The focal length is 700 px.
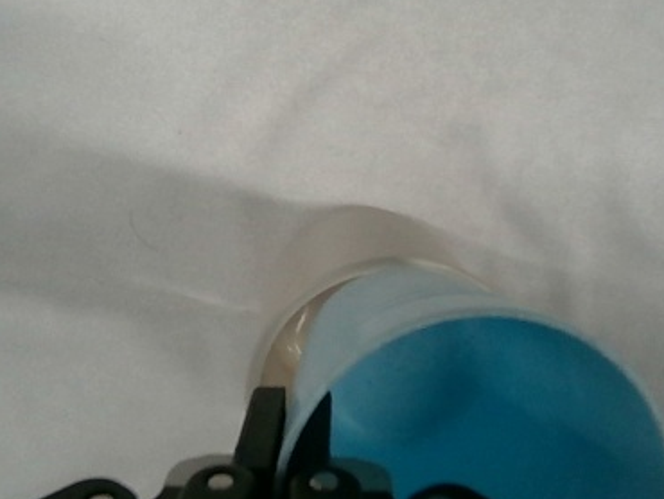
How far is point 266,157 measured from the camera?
28.6 centimetres

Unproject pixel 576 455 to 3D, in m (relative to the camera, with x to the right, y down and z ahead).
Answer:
(0.063, 0.053, 0.184)

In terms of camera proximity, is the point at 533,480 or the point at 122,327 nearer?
the point at 533,480

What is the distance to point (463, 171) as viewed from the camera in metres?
0.293

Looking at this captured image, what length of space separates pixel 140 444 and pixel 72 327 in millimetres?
62

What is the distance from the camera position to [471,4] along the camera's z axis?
10.75 inches

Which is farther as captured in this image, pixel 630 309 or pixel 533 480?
pixel 630 309

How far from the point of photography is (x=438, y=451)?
219mm

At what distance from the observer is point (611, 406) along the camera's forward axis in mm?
177

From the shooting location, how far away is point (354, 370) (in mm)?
231

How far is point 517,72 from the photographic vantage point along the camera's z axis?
282mm

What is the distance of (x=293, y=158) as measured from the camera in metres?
0.286

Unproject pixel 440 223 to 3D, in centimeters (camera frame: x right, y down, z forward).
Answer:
(4.7, -1.2, 29.9)

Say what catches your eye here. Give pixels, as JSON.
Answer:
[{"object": "off-white mug", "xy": [288, 350]}]

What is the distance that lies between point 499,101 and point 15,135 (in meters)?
0.198

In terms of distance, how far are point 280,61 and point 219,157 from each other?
4.6cm

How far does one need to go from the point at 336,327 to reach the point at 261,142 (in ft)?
0.420

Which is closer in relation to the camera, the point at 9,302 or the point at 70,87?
the point at 70,87
